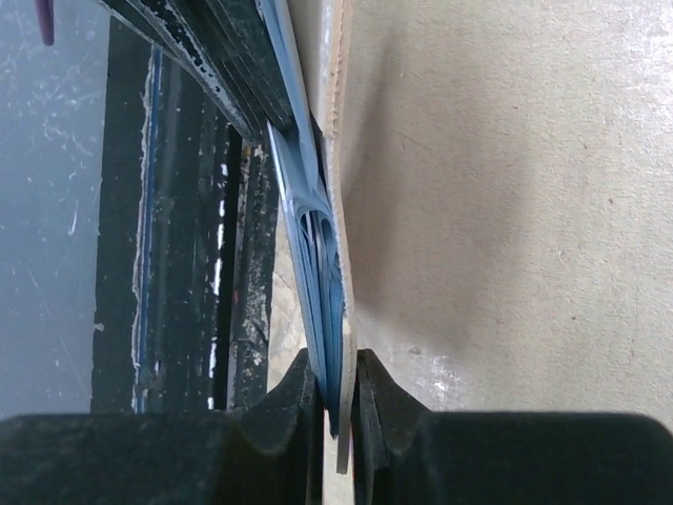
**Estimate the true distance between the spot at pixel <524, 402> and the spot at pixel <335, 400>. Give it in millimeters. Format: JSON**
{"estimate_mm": 88}

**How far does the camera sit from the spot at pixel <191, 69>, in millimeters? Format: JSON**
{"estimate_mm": 109}

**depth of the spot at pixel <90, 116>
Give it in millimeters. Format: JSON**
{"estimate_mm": 304}

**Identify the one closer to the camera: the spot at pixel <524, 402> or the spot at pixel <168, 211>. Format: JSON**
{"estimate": "spot at pixel <524, 402>"}

